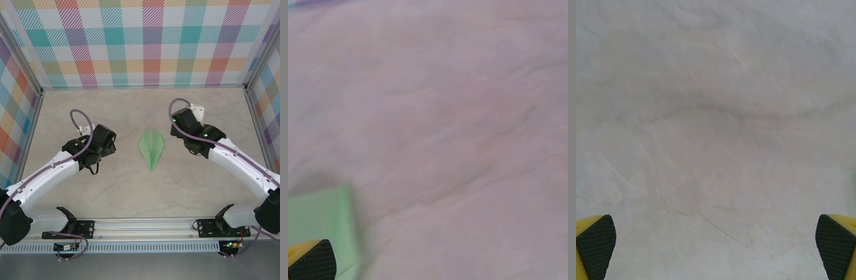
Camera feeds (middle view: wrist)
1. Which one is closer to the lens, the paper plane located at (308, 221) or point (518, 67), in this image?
The paper plane located at (308, 221).
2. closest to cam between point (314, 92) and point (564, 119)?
Point (564, 119).
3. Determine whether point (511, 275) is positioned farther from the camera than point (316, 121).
Nope.
